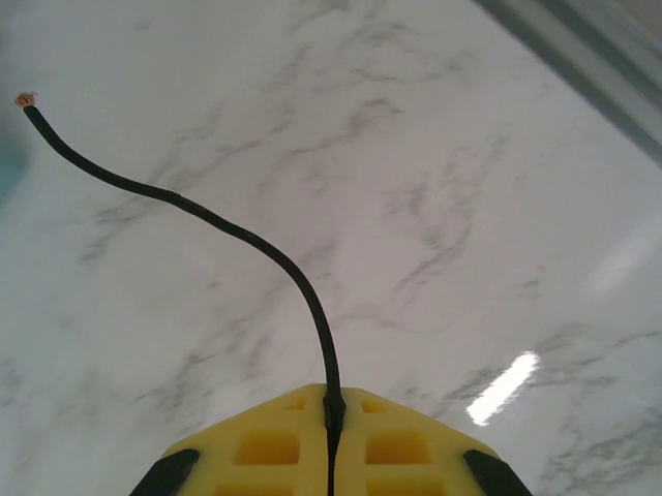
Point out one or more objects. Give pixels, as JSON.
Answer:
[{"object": "black wire", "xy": [237, 234]}]

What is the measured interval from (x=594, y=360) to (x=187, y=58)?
0.733ft

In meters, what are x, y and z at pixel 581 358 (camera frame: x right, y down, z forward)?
(0.109, 0.047, 0.176)

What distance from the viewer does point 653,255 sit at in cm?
17.2

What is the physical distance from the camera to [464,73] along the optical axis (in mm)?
174

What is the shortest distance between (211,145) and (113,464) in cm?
15.9

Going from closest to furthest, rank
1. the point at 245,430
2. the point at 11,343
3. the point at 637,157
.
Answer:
the point at 245,430 < the point at 637,157 < the point at 11,343

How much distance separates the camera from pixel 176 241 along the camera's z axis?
18.6 centimetres

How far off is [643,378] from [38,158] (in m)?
0.29

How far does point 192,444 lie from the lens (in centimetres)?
6.6

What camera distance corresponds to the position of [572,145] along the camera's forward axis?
17.3 centimetres

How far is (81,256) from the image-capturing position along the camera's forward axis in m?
0.19

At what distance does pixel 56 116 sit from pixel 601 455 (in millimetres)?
289

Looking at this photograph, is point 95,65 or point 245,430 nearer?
point 245,430

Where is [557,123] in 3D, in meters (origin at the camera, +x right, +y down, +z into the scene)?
(0.096, -0.055, 0.173)

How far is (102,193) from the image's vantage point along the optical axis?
0.615ft

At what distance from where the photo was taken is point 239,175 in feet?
0.60

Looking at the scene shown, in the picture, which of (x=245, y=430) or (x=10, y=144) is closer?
(x=245, y=430)
